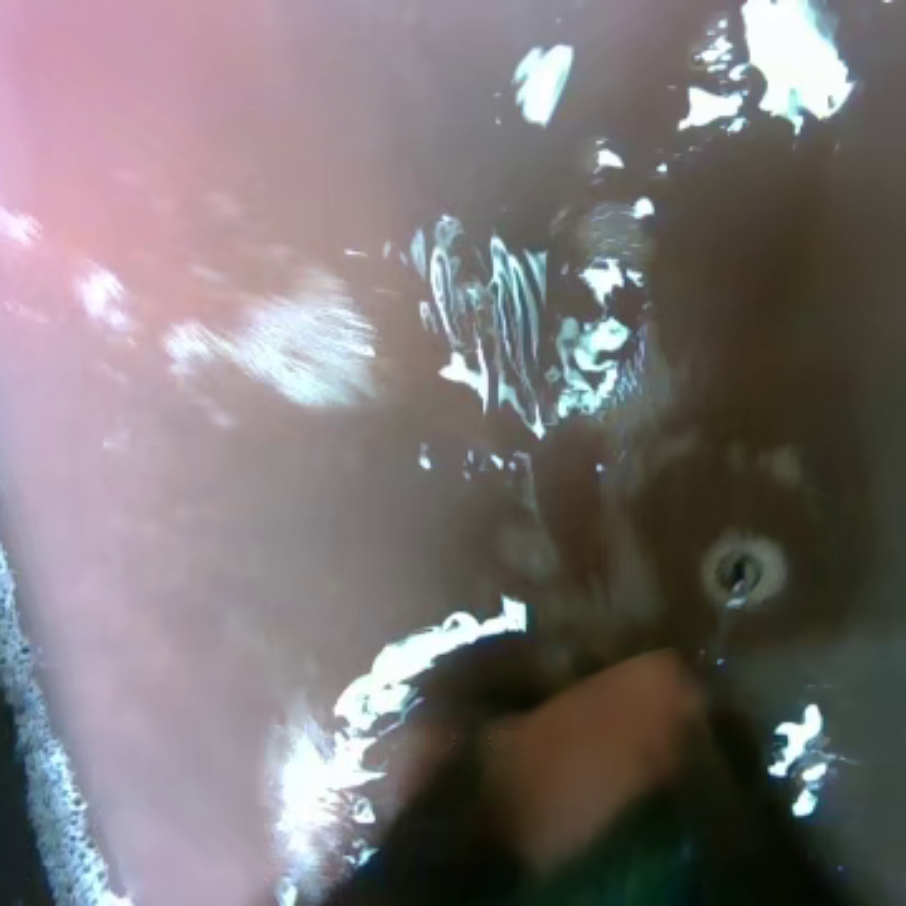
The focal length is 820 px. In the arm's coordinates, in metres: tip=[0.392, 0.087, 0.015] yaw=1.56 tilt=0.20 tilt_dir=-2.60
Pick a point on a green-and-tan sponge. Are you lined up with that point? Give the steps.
Green-and-tan sponge: at (575, 758)
Spot straight below the gripper: (577, 749)
Gap right in the picture ≈ 0.000 m
Gap up in the picture ≈ 0.001 m
Picture right, in the arm's axes = (cos(yaw), sin(yaw)) = (cos(1.56), sin(1.56)) = (0.011, 1.000)
Picture up, in the arm's axes = (-sin(yaw), cos(yaw)) = (-1.000, 0.011)
Move = gap right × picture right + gap up × picture up = 0.000 × (0.011, 1.000) + 0.001 × (-1.000, 0.011) = (-0.001, 0.000) m
Target = tip + move = (0.392, 0.087) + (-0.001, 0.000) = (0.391, 0.087) m
Distance to move = √((-0.001)² + 0.000²) = 0.001 m
Lined up (within 0.02 m)? 0.001 < 0.02, so yes
